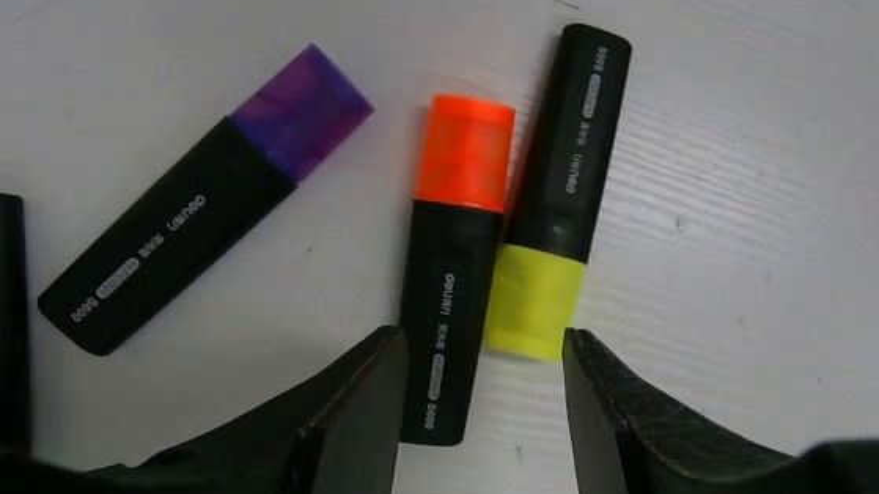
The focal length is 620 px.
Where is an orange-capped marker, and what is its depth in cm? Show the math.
Pixel: (456, 228)
Endpoints: (425, 444), (474, 100)
Apparent size = √((474 − 425)² + (444 − 100)²) = 347 px
True size ≈ 10.4 cm
Distance from the camera = focal length × true size / apparent size = 620 × 10.4 / 347 = 18.6 cm
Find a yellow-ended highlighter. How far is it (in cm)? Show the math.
Pixel: (557, 202)
Endpoints: (518, 352), (603, 31)
Apparent size = √((603 − 518)² + (352 − 31)²) = 332 px
True size ≈ 10.3 cm
Distance from the camera = focal length × true size / apparent size = 620 × 10.3 / 332 = 19.2 cm
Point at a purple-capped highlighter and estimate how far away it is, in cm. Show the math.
Pixel: (246, 165)
Endpoints: (66, 333), (342, 75)
Apparent size = √((342 − 66)² + (333 − 75)²) = 378 px
True size ≈ 10.4 cm
Distance from the camera = focal length × true size / apparent size = 620 × 10.4 / 378 = 17.1 cm
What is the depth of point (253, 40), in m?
0.183
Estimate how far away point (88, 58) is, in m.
0.175
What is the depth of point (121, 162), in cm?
17.7
